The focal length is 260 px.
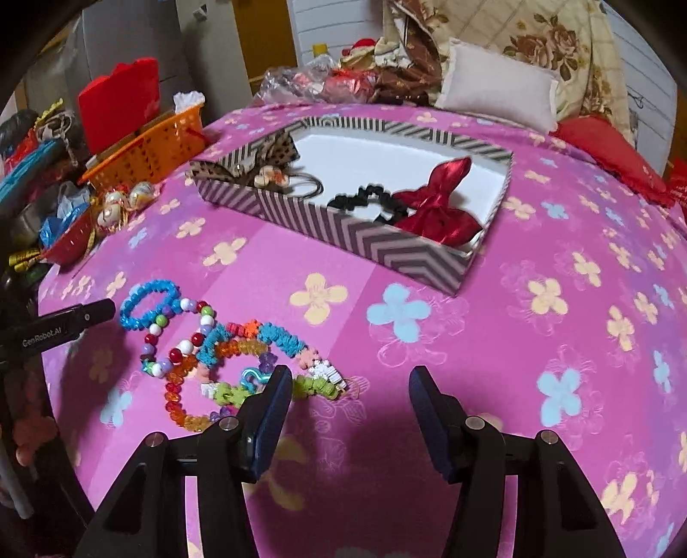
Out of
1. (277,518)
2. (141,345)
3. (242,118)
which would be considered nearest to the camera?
(277,518)

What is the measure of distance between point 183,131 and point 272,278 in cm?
51.1

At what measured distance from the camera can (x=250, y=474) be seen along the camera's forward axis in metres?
0.062

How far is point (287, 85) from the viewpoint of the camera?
666mm

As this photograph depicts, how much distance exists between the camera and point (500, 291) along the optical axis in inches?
6.36

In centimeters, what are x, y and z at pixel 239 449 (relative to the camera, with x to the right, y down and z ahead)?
(-3.2, 4.4, 6.8)

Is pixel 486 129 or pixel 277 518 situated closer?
pixel 277 518

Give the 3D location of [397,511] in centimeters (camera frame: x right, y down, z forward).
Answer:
(2.4, 9.5, 9.3)

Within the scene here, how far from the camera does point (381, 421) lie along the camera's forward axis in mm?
122

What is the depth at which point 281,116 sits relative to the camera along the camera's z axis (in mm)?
569

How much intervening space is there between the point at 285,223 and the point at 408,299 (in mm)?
126

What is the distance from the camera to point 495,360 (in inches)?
5.22

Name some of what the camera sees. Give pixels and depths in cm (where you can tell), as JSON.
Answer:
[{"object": "red bow", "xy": [437, 206], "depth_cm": 18.8}, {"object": "black scrunchie", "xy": [365, 199], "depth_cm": 22.6}, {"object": "blue bead bracelet", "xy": [148, 304]}, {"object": "leopard bow", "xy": [262, 161], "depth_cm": 27.2}, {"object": "striped box", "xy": [343, 231], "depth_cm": 17.9}]

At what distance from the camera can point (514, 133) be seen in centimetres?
33.3

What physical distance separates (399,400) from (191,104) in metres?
0.662

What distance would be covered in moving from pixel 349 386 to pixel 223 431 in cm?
7.7

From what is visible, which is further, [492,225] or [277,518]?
[492,225]

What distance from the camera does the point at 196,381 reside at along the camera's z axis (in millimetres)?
144
